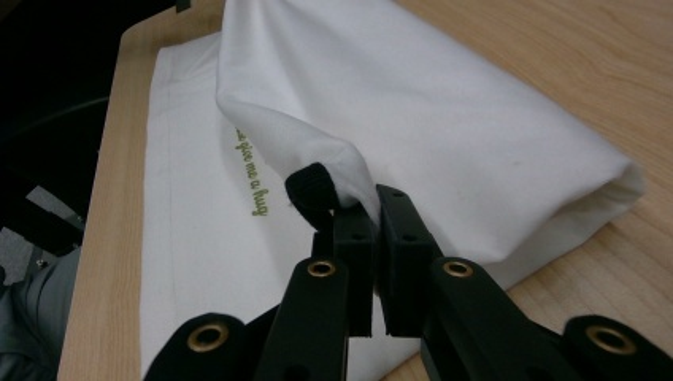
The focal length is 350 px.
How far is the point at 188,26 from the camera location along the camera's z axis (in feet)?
1.308

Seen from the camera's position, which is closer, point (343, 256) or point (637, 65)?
point (343, 256)

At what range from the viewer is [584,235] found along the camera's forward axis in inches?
4.75

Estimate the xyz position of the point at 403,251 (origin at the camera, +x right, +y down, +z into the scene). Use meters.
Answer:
(0.014, 0.013, 0.073)

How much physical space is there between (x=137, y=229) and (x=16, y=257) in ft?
4.738

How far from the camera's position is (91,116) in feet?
1.276

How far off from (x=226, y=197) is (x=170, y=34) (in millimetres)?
306

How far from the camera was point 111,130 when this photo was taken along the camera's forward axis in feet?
0.952

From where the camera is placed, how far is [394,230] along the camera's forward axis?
0.256 ft

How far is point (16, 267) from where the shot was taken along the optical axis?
1.178 meters

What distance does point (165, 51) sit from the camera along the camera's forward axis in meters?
0.367

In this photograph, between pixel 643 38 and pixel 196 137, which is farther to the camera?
pixel 196 137

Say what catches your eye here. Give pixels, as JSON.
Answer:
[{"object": "white cloth bag", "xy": [443, 135]}]

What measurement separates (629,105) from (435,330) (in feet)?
0.522

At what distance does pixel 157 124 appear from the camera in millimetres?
272

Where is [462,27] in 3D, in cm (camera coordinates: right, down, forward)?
(8.8, -11.3, 23.9)

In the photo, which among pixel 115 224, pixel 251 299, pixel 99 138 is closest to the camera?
pixel 251 299

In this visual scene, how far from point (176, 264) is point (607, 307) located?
0.182 metres
